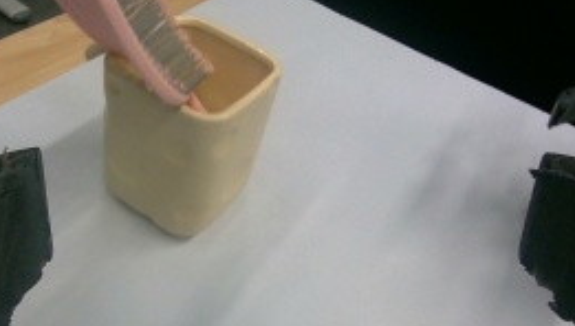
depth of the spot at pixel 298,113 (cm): 43.6
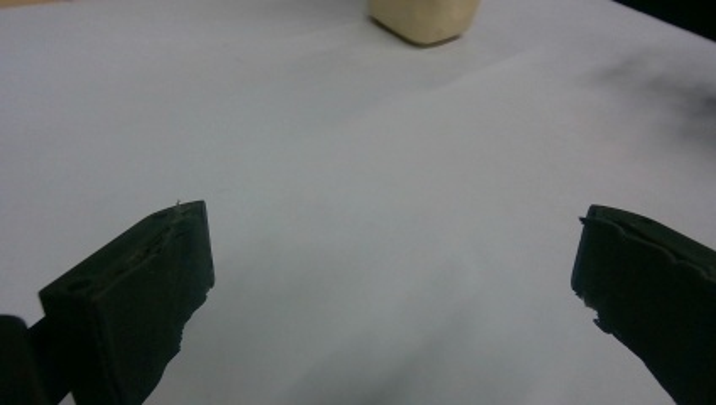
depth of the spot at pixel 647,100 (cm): 32.9
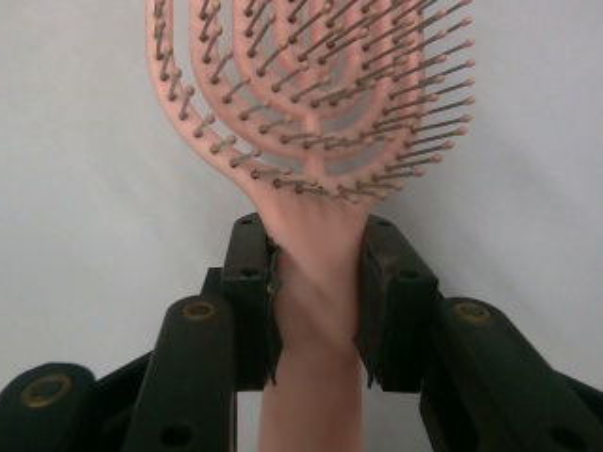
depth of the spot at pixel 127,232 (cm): 14.6
